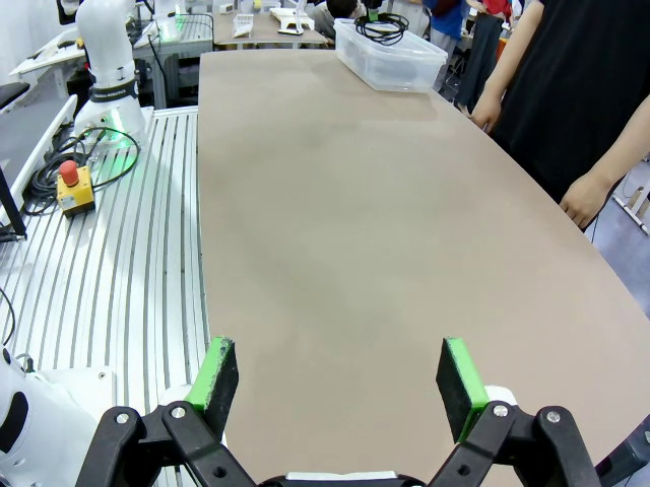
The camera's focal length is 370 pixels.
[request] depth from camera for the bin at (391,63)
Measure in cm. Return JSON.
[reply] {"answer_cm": 76.5}
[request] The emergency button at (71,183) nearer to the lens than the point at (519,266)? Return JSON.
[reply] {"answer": false}
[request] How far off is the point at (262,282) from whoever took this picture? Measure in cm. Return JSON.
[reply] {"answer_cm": 38.3}
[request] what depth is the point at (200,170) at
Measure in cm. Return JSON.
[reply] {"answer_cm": 51.2}
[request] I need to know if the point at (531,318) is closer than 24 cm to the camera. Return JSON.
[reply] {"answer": false}
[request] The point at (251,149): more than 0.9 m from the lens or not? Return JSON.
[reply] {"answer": false}
